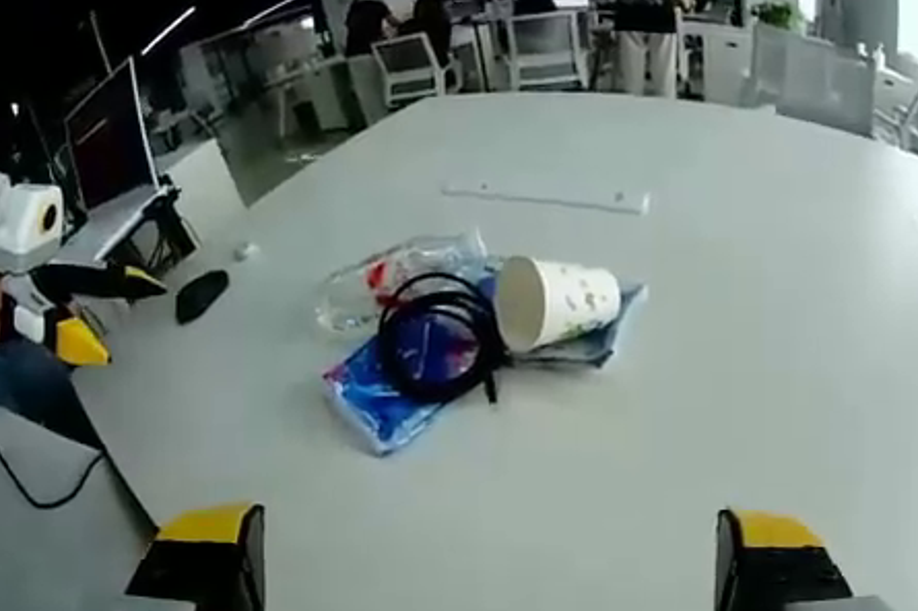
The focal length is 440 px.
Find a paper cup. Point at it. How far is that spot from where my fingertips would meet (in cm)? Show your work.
Where the fingertips would meet: pixel (516, 500), depth ≈ 12.8 cm
Paper cup: pixel (549, 302), depth ≈ 29.2 cm
Ahead = object depth - fingertip depth = 29.2 - 12.8 = 16.4 cm
Right of the fingertips ≈ 3.6 cm
Down from the fingertips ≈ -6.9 cm
Straight-line distance = √(ahead² + right² + down²) = √(16.4² + 3.6² + (-6.9)²) = 18.2 cm
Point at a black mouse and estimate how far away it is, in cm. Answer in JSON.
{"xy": [205, 290], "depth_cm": 53.3}
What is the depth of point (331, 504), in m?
0.288
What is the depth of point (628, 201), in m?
0.525
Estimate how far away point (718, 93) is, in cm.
227.9
